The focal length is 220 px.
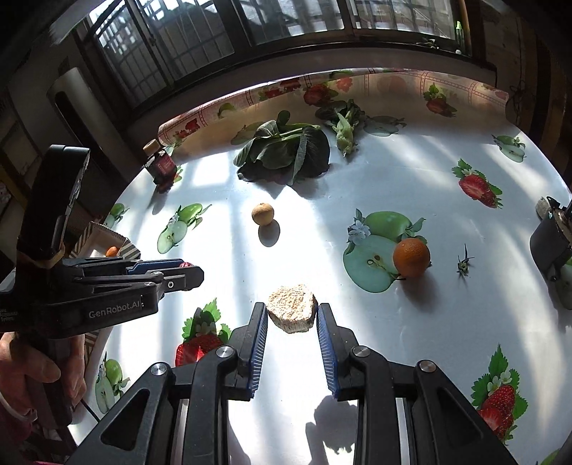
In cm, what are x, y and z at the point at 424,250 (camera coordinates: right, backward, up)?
(10.7, -14.9, 0.3)

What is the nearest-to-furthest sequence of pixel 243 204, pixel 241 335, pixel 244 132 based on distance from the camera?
pixel 241 335, pixel 243 204, pixel 244 132

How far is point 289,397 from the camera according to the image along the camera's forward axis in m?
0.14

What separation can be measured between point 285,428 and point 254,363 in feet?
0.33

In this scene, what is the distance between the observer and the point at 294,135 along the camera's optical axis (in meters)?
0.29

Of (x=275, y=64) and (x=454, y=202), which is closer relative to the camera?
(x=454, y=202)

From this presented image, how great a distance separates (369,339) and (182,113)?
5.527 feet

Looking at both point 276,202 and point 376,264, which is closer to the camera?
point 376,264

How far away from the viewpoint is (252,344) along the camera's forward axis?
0.09 meters

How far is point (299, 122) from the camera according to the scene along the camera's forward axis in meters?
0.38

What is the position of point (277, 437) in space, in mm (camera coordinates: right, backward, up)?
(-8, -124, -138)

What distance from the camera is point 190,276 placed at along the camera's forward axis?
0.565ft

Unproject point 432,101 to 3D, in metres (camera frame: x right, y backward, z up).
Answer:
(0.301, -0.303, 0.319)

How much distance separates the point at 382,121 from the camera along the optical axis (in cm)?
31.4

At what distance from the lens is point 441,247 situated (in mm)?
170

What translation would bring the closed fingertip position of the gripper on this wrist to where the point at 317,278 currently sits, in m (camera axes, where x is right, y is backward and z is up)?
(0.024, -0.061, 0.016)

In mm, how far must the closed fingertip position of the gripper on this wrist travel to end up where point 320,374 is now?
61

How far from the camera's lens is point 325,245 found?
0.677 feet

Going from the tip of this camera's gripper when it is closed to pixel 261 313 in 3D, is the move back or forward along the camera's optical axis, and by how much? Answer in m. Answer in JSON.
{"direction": "back", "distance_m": 0.020}

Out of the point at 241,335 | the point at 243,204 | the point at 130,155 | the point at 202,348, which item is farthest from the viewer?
the point at 130,155

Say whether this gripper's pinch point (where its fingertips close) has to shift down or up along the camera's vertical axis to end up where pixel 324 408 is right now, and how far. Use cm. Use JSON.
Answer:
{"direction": "down", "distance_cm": 7.6}

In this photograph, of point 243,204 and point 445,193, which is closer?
point 445,193

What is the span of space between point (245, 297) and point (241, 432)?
0.12 meters

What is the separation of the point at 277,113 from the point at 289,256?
374 millimetres

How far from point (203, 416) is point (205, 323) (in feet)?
0.52

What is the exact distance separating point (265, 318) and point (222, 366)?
0.134 feet

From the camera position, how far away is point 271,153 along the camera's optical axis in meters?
0.27
